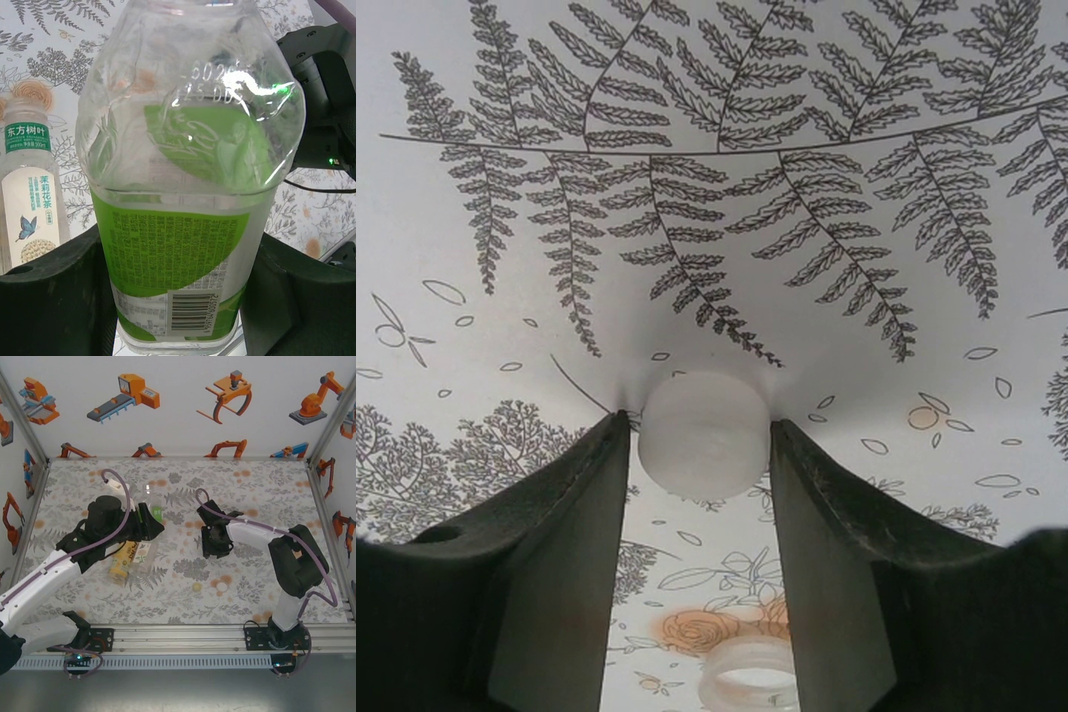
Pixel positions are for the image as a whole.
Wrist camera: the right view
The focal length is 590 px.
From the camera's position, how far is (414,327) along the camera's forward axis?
0.138m

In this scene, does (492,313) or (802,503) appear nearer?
(802,503)

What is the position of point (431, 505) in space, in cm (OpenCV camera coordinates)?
(-8.5, 4.5, 17.4)

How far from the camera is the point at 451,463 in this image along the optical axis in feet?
0.536

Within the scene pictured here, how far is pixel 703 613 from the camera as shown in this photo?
0.649 ft

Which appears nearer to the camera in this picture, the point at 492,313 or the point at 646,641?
the point at 492,313

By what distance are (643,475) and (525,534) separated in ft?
0.293

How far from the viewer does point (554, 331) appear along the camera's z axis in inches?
5.37

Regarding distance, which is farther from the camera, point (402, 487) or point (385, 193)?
point (402, 487)

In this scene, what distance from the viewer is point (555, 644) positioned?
0.248 feet

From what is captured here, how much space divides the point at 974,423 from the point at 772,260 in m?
0.068

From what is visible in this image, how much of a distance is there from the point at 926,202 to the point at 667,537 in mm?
119

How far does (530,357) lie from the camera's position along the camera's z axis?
0.462ft

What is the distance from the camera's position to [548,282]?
0.423ft

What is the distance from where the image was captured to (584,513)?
0.093 m

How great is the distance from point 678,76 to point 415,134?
53mm

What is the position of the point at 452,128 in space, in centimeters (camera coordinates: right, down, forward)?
(-5.0, -4.4, 11.1)
